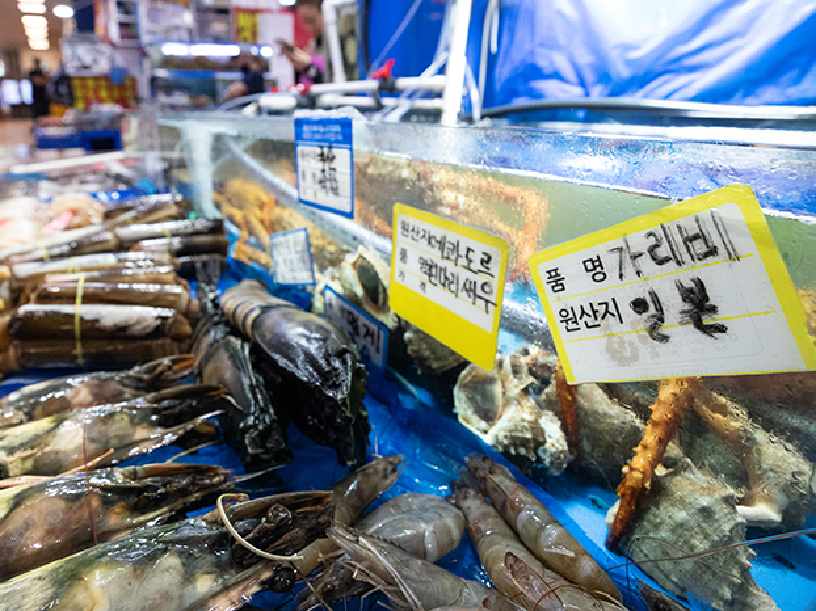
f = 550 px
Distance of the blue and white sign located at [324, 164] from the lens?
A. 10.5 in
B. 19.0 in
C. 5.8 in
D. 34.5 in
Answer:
D
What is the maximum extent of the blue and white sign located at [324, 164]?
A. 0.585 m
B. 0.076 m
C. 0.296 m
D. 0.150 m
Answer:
D
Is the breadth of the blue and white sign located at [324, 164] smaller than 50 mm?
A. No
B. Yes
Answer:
A
